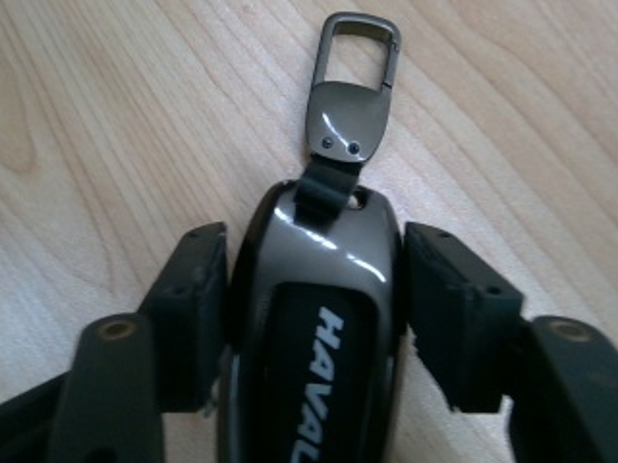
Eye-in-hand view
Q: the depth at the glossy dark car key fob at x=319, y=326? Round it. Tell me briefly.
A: Looks like 8 centimeters.
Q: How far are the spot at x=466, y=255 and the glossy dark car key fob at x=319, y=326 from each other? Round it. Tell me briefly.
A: It's about 3 centimeters.
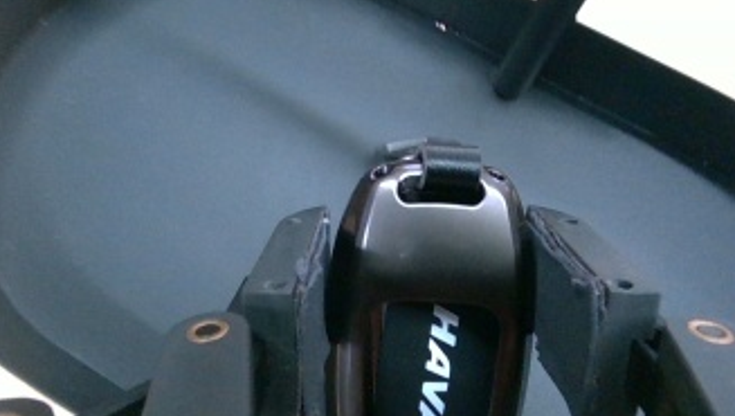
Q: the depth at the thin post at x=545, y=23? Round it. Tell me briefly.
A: Looks like 13 centimeters.
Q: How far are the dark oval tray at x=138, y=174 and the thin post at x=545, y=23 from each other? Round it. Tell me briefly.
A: It's about 13 centimeters.
